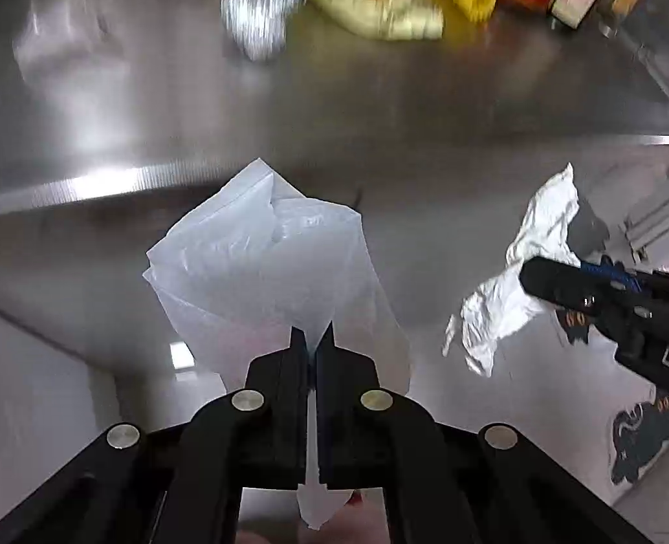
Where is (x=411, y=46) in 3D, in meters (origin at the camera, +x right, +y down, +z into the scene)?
(0.058, -0.161, 0.251)

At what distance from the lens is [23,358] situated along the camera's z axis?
0.356 meters

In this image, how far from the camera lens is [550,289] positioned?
15.0cm

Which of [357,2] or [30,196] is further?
[357,2]

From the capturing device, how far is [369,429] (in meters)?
0.079

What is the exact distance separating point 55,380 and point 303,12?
54.0 centimetres

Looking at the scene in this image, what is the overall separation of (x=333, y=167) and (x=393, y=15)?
14.1cm

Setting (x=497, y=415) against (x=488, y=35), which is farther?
(x=497, y=415)

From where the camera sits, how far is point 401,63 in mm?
240

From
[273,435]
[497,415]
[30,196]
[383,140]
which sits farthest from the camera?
[497,415]

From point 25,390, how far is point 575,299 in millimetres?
512

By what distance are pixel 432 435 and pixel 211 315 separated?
0.076 metres

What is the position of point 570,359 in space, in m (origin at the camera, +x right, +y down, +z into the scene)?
(0.783, 0.312, 1.139)

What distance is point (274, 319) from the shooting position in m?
0.119

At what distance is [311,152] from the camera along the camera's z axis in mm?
193

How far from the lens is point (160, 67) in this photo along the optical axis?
0.192 meters

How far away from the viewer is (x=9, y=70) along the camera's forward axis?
6.55 inches

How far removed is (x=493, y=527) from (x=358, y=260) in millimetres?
90

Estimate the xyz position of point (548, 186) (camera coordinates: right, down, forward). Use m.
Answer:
(0.110, -0.040, 0.179)

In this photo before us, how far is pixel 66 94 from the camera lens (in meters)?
0.171

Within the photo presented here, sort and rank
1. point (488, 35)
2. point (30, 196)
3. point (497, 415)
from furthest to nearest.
point (497, 415)
point (488, 35)
point (30, 196)

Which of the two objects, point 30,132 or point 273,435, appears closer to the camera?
point 273,435

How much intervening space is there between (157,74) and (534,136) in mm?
251
